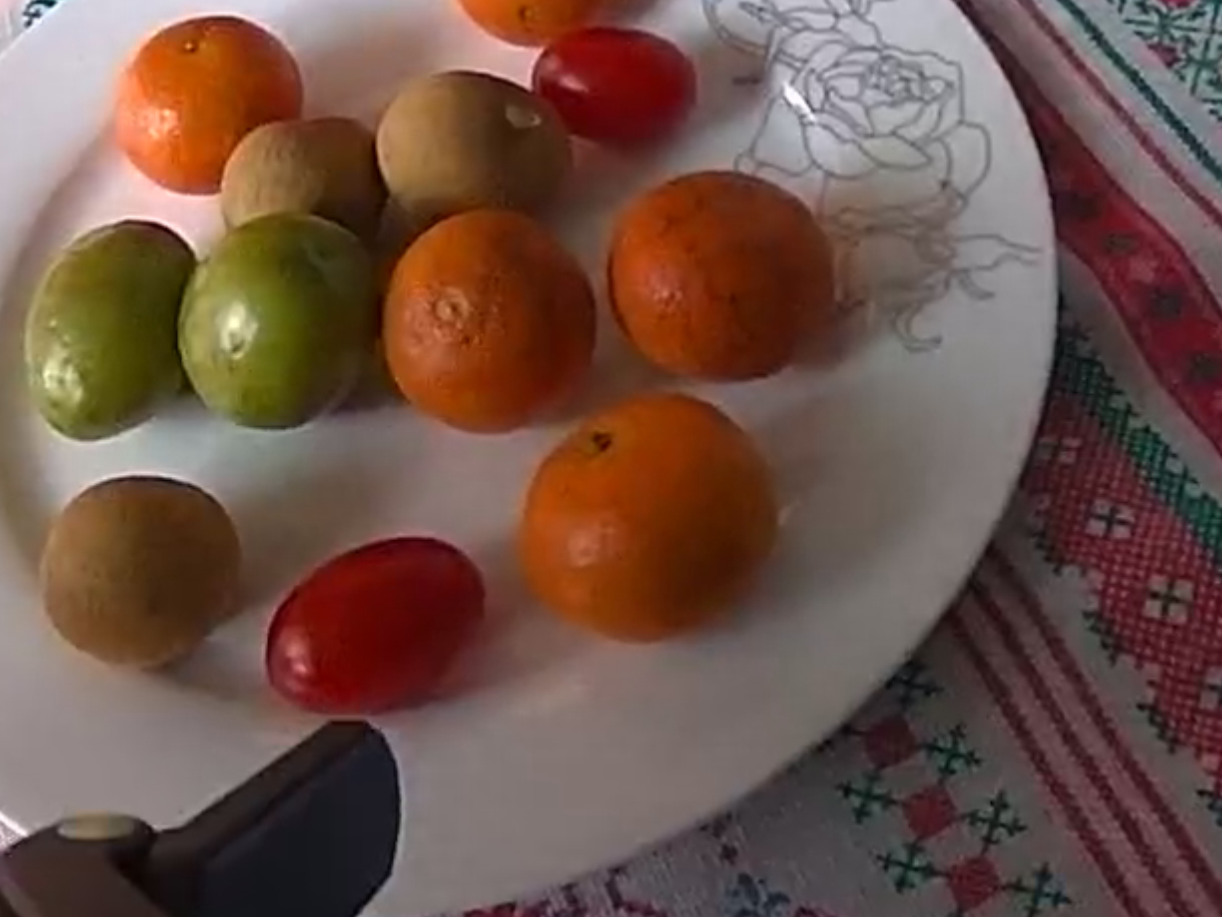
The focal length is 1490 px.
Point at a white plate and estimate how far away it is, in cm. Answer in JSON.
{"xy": [847, 82], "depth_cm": 24.3}
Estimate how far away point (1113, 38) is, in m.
0.248
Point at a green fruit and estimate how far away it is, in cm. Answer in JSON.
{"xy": [104, 308], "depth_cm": 20.5}
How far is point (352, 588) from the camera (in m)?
0.186
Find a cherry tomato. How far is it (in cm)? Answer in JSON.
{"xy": [370, 634], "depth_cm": 18.4}
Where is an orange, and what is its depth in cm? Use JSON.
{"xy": [647, 516], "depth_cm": 18.2}
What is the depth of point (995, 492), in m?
0.199
